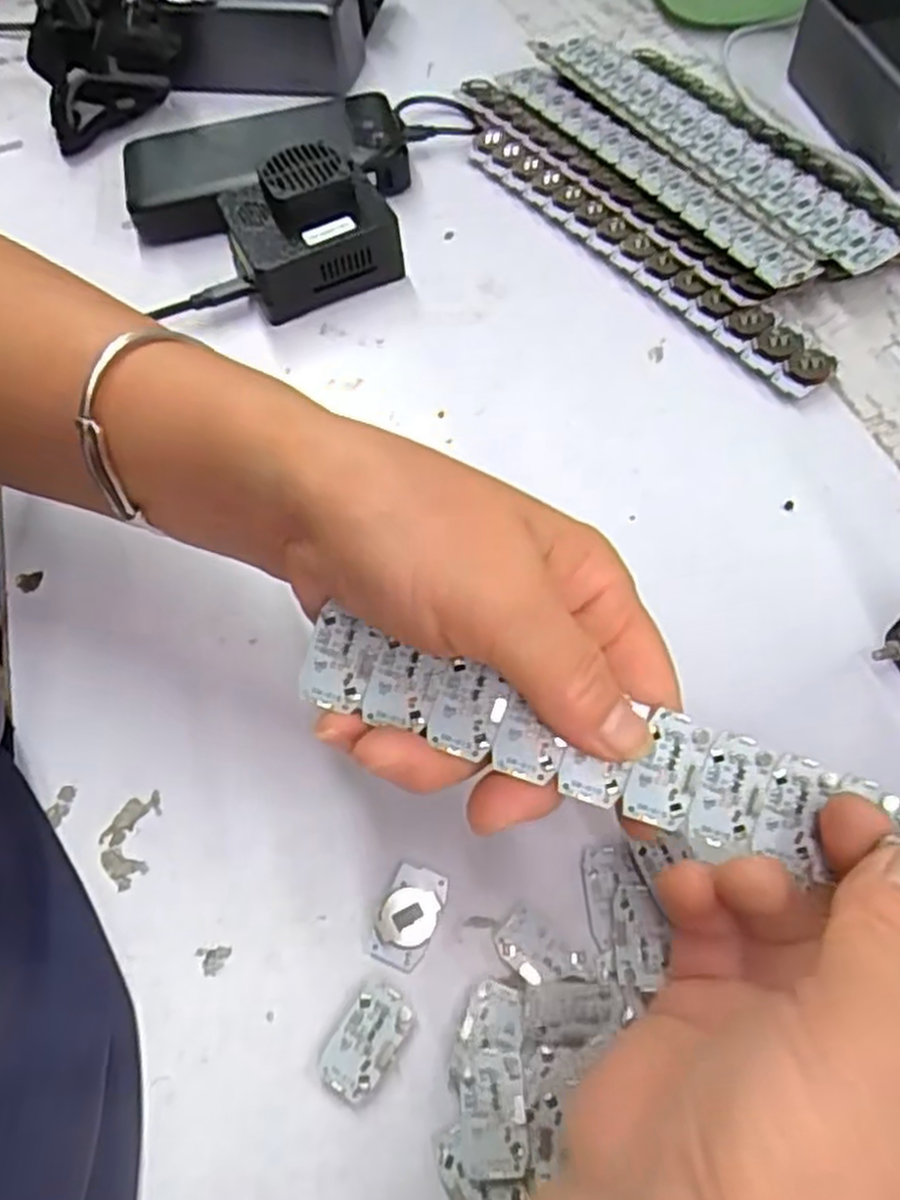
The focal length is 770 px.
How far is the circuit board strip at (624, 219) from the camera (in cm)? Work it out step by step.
Edges: (459, 92), (834, 372)
Real size ≈ 24.6 cm
Size in the image = √((834 − 459)² + (372 − 92)²) = 468 px
Depth = focal length × real size / size in the image = 770 × 24.6 / 468 = 40.5 cm
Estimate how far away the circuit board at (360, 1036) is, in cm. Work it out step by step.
Edges: (398, 991), (333, 1094)
Real size ≈ 3.6 cm
Size in the image = √((398 − 333)² + (1094 − 991)²) = 122 px
Depth = focal length × real size / size in the image = 770 × 3.6 / 122 = 22.7 cm
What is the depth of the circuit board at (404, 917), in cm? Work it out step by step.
Edges: (428, 868), (387, 965)
Real size ≈ 3.4 cm
Size in the image = √((428 − 387)² + (965 − 868)²) = 105 px
Depth = focal length × real size / size in the image = 770 × 3.4 / 105 = 24.9 cm
